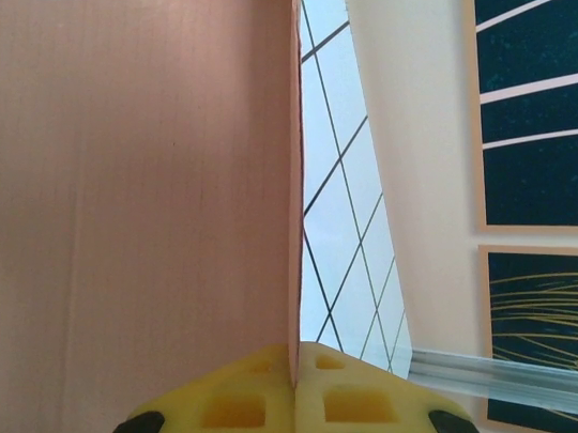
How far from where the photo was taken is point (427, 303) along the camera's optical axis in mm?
630

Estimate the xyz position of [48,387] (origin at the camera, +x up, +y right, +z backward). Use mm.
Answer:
(-54, -75, -131)

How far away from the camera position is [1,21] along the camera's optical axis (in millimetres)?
134

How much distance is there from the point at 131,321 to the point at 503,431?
2.121ft

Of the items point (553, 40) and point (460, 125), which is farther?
point (460, 125)

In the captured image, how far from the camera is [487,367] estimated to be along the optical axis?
2.139 feet

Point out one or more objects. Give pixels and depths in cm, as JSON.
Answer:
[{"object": "paper box", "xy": [123, 185], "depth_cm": 13.4}]

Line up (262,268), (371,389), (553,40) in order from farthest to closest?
(553,40)
(262,268)
(371,389)

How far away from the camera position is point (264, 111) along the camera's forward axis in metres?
0.128

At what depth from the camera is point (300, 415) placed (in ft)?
0.205

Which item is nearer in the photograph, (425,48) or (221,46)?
(221,46)

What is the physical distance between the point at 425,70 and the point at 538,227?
9.17 inches

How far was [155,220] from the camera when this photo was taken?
13.3cm

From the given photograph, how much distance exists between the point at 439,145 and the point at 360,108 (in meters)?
0.113

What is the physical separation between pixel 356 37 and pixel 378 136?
0.369ft

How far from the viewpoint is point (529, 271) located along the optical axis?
0.540m

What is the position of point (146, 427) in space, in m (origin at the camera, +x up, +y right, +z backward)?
(-0.030, -0.021, -0.060)

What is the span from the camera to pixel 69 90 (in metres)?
0.134
